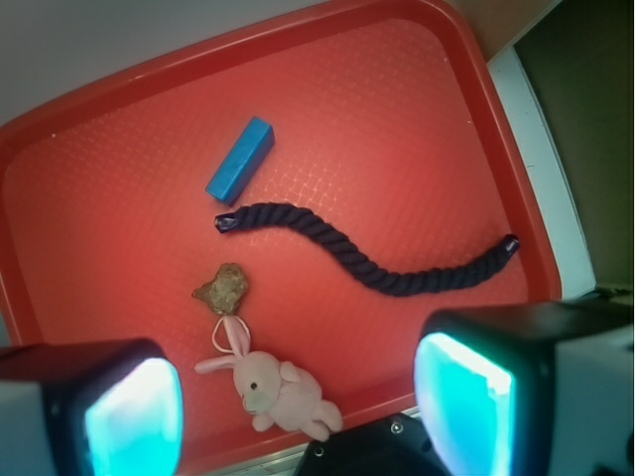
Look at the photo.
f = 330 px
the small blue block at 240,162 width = 1 inch.
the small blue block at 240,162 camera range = 9 inches.
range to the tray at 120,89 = 10 inches.
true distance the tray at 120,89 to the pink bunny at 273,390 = 10 inches.
